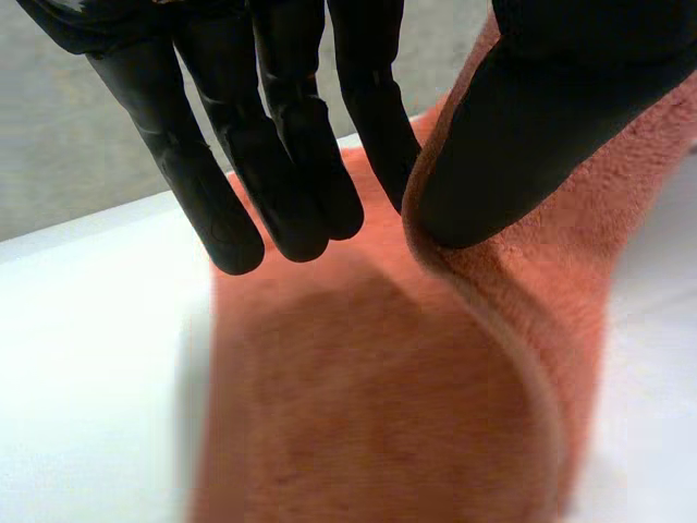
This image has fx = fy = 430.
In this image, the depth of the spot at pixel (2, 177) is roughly 53 cm.
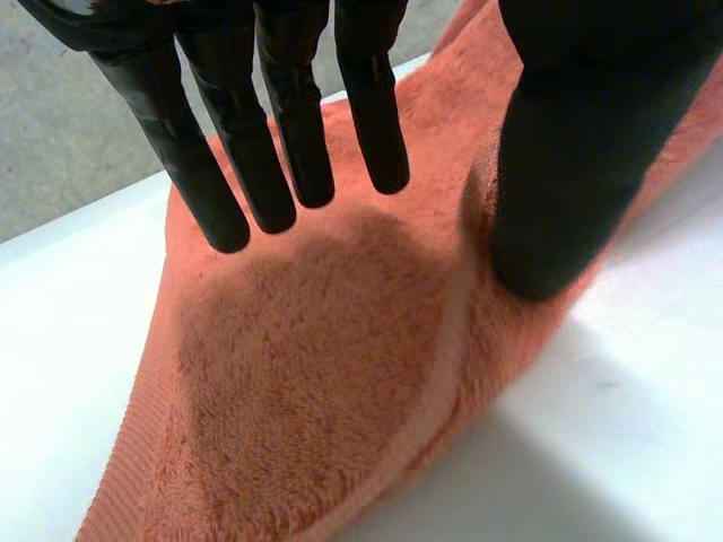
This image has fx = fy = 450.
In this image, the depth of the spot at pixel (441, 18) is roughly 65 cm.
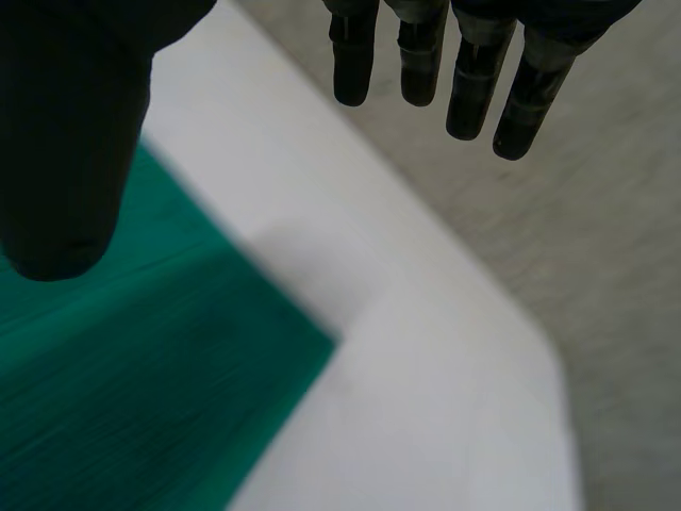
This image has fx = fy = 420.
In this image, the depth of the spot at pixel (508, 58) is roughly 49 cm.
